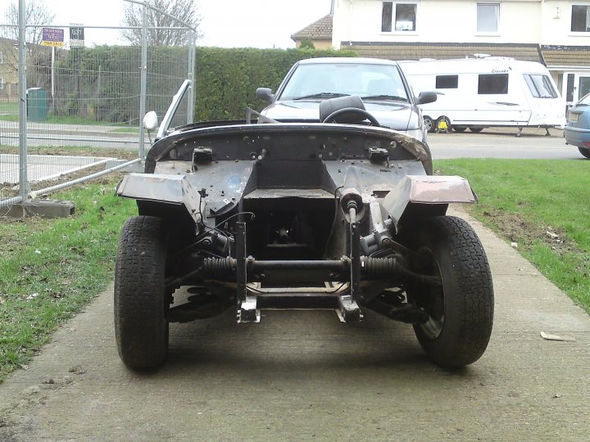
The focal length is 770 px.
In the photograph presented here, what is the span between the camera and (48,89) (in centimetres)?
902

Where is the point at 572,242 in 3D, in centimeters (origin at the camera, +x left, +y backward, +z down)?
(-269, -748, 21)

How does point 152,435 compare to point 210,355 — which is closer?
point 152,435

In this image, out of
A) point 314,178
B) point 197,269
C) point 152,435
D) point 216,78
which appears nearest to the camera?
point 152,435

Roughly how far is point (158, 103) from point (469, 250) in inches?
348

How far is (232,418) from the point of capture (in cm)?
355

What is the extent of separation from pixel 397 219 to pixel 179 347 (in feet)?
5.13

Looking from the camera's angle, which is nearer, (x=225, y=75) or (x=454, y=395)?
(x=454, y=395)

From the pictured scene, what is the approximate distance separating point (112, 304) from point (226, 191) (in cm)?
156

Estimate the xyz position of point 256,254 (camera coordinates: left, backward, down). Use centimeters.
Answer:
(24, -479, 21)

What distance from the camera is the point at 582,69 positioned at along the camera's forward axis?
32500 mm

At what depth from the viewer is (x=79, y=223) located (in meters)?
7.81

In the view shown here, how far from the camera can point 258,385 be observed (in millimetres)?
3984

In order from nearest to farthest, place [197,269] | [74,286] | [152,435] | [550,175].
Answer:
[152,435] → [197,269] → [74,286] → [550,175]

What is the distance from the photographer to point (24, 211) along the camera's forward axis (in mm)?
8141

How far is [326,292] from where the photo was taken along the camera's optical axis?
392cm

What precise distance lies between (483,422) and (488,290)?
2.18 feet

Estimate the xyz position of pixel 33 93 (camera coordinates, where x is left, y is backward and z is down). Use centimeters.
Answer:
(289, -854, -141)

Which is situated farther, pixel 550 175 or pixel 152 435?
pixel 550 175

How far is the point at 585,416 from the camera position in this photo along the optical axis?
3.61 m

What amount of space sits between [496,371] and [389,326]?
1.01 m

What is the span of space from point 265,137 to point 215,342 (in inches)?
51.2

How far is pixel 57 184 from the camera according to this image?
9531mm
